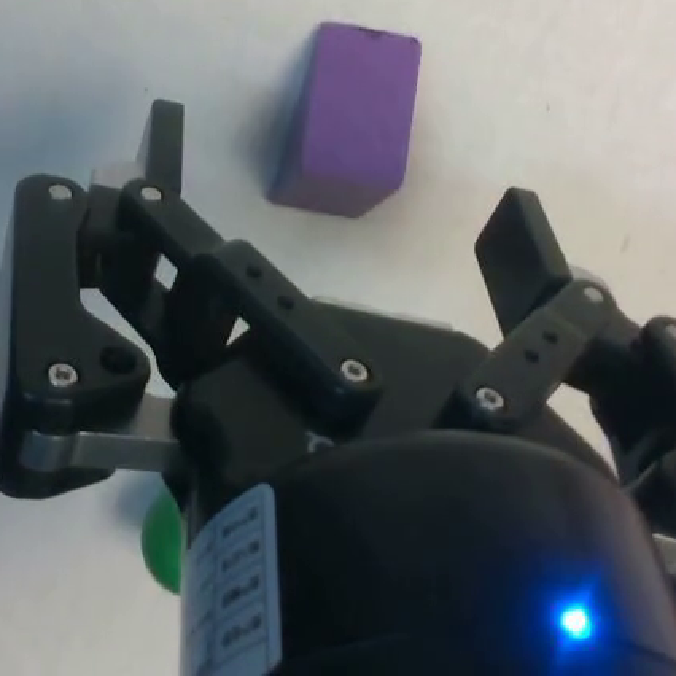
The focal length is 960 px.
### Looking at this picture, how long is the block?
About 0.056 m.

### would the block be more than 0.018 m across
Yes.

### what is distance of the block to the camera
About 0.258 m.

